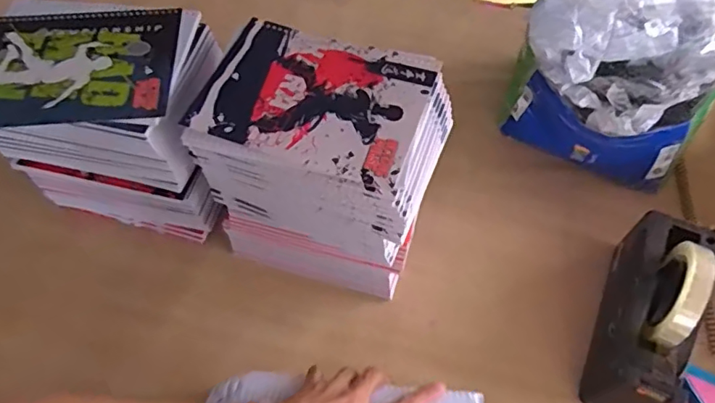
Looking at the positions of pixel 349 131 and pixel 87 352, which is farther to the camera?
pixel 87 352

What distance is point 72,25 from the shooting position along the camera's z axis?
21.79 inches

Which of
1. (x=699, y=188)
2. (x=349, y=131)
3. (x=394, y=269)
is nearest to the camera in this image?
(x=349, y=131)

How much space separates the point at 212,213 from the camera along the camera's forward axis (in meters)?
0.65

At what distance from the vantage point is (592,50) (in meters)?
0.53

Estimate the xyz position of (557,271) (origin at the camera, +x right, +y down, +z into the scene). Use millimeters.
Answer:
(236, 83, 646)

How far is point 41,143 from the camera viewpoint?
21.51 inches

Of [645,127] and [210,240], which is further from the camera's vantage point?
[210,240]

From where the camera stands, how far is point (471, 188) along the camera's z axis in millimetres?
709

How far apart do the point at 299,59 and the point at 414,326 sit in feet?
1.04

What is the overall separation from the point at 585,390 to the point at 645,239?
16.9 cm

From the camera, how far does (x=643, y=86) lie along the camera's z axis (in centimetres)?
55.5

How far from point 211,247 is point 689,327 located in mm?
519

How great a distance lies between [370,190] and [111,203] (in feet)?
1.23

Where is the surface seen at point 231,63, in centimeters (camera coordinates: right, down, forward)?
(-11.9, -13.0, 51.1)

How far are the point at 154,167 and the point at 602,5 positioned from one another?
0.45 m

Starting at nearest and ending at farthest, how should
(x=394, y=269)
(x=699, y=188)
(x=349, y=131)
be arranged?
(x=349, y=131), (x=394, y=269), (x=699, y=188)

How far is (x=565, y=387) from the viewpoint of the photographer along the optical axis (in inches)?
22.74

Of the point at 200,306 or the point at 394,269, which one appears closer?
the point at 394,269

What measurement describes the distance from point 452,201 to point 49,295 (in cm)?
51.3

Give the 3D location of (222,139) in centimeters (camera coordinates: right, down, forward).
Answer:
(-11.6, -5.3, 46.7)

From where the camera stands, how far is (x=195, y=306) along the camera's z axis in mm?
649

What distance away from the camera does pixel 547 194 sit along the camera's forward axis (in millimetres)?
720
